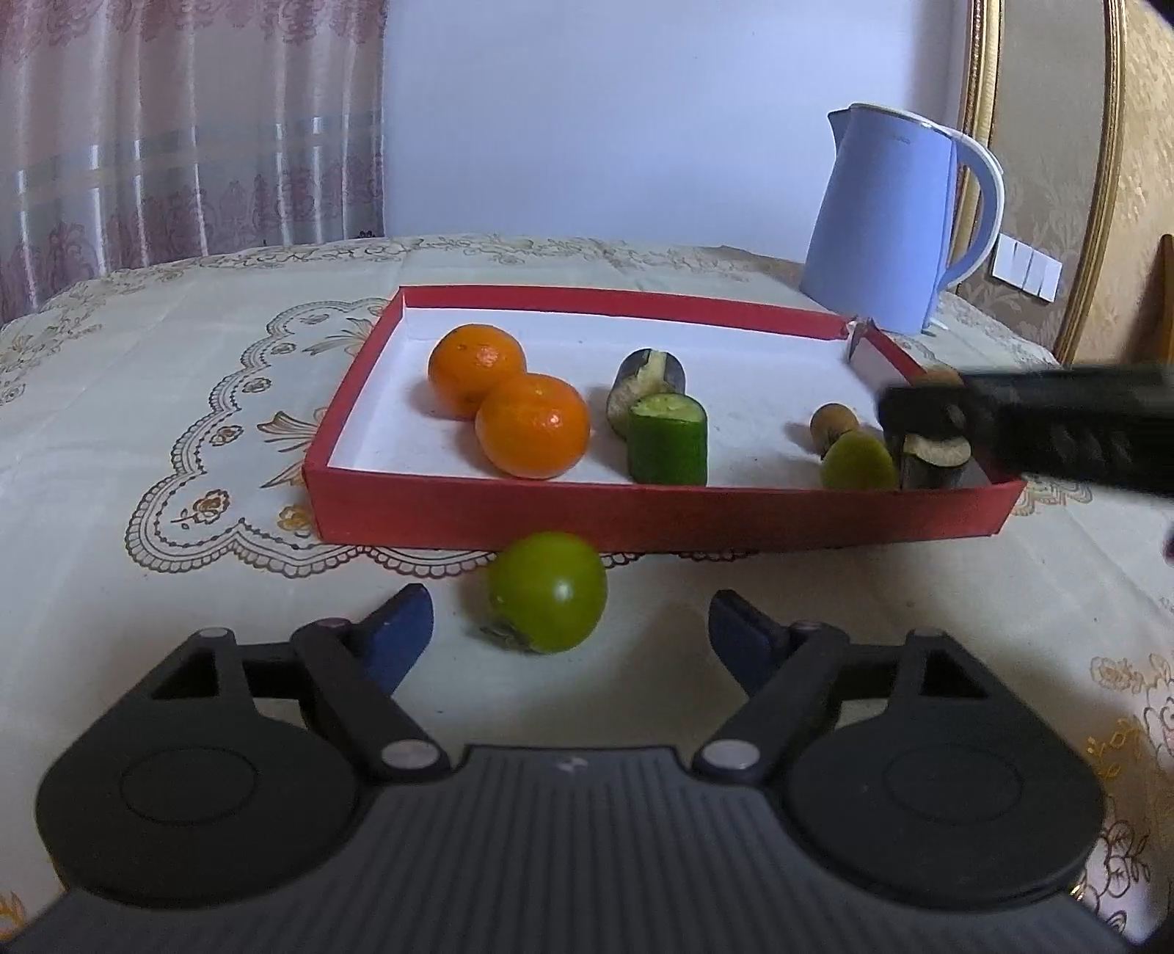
Please say which way the red tray seen at [385, 488] must be moved horizontally for it to be centred in this photo. Answer: Right.
In relation to the red tray seen at [385, 488], is the blue kettle seen at [878, 253] right or left in the image? Answer: Right.
Quick check: is the green round fruit seen at [548, 581] too wide for fingers that open to 0.044 m? Answer: No.
is the blue kettle seen at [878, 253] left or right of the green round fruit seen at [548, 581] in this picture? Answer: Right.
What displacement of the orange seen at [532, 422], in camera-frame left/right, up/down and forward/back, would make it coincide with the blue kettle seen at [878, 253]? Report lengths in meters. Roughly is fine. Answer: 0.32 m to the right, then 0.19 m up, then 0.25 m forward.
Picture-wise, does getting the green round fruit seen at [548, 581] to the blue kettle seen at [878, 253] require moving it down or up? Answer: Up.
